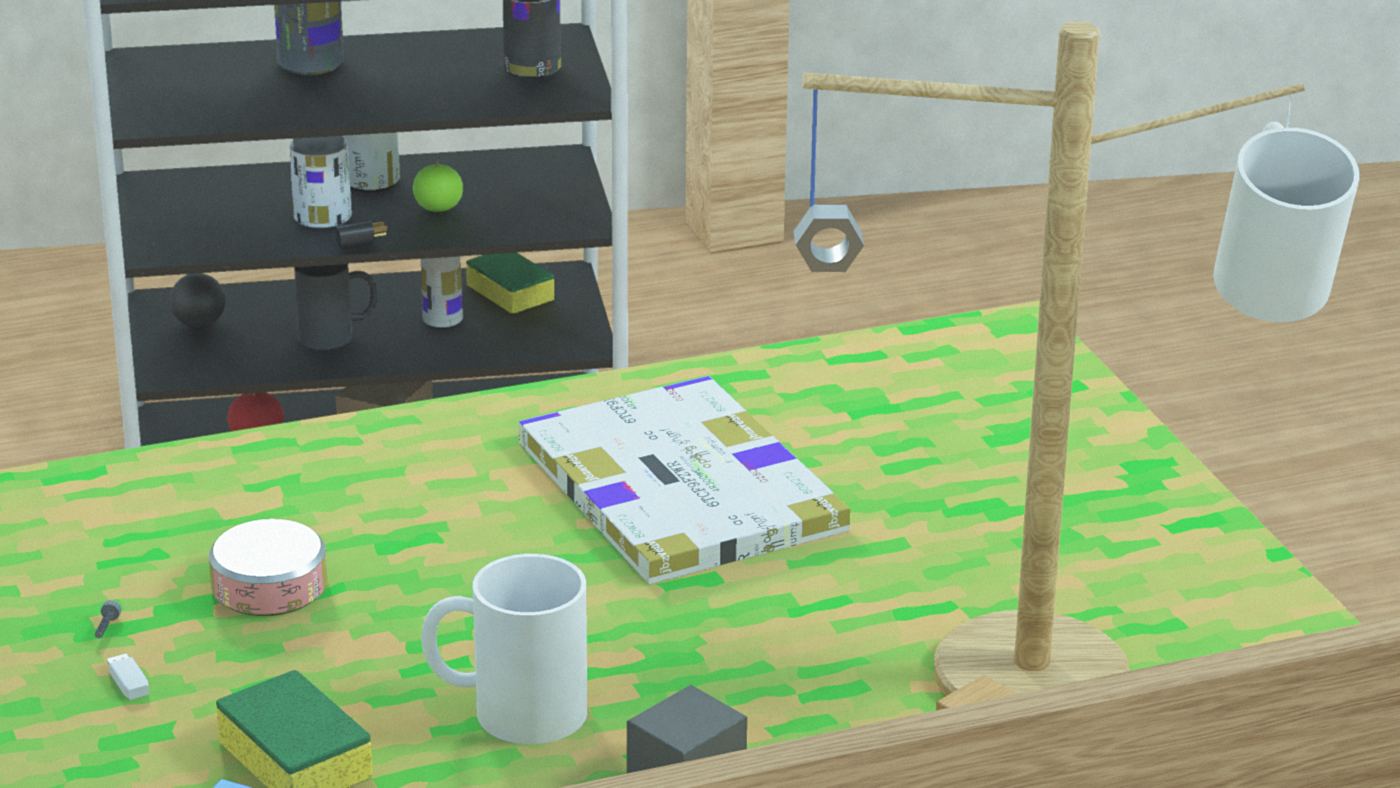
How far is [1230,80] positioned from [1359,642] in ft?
11.26

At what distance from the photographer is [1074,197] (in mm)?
1956

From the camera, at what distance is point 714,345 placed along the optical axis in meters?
4.44

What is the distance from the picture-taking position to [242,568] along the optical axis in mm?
2202

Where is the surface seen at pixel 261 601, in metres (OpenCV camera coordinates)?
(-0.317, 0.150, 2.200)

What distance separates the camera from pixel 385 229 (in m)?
3.89

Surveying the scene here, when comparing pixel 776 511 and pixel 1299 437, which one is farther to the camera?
pixel 1299 437

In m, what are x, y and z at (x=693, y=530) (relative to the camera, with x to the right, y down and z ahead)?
(-0.005, 0.102, 2.280)

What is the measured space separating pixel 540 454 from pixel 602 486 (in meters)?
0.08

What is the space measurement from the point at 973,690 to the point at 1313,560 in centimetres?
198.3

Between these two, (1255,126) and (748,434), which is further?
(1255,126)

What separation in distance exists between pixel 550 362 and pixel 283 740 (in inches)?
78.54

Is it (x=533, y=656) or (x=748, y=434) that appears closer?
(x=533, y=656)

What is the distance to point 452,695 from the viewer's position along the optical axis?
6.973 feet

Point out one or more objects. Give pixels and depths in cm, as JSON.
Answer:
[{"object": "mug", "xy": [522, 647], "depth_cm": 203.7}, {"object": "box", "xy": [683, 731], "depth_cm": 200.5}]

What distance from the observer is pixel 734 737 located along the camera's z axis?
2019 millimetres

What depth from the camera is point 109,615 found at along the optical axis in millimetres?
2193

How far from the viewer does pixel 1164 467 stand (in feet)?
7.91
